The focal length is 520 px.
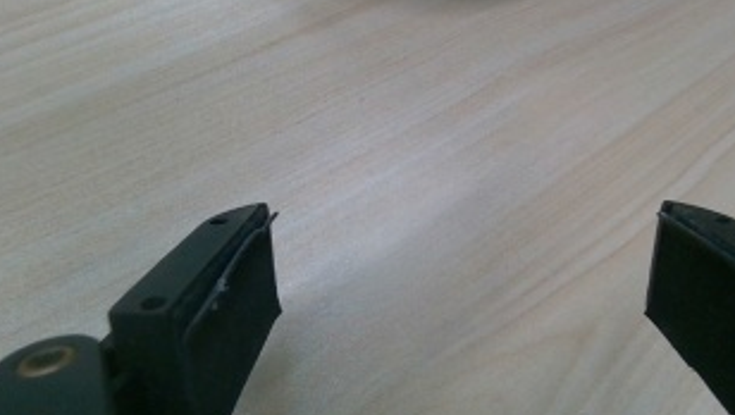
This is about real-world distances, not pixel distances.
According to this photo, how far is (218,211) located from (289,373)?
0.146 feet

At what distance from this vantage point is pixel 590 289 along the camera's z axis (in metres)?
0.141

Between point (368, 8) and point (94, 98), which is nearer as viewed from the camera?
point (94, 98)

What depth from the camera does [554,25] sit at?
0.182 m

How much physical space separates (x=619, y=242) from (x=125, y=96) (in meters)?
0.146

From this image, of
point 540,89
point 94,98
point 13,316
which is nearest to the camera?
point 13,316

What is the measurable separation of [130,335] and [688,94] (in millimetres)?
193

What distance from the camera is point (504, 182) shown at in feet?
0.498

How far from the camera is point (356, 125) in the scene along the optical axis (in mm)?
152

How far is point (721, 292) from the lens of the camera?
74 millimetres

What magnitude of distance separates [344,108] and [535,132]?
2.39 inches

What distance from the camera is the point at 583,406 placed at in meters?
0.128

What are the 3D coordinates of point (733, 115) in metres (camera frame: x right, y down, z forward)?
(0.134, -0.034, 0.177)

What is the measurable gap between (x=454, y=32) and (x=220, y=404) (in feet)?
0.459

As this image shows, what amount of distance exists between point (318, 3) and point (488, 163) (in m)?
0.076

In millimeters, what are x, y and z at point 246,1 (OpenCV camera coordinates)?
(-37, -65, 165)

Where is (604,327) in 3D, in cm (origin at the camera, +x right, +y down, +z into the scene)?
(6.5, 3.3, 13.7)

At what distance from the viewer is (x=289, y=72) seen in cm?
15.6

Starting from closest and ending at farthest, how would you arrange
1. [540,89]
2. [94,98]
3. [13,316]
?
[13,316] < [94,98] < [540,89]

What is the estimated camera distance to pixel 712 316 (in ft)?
0.252

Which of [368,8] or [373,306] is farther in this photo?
[368,8]

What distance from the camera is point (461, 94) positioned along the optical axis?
0.162 meters

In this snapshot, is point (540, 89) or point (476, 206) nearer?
point (476, 206)
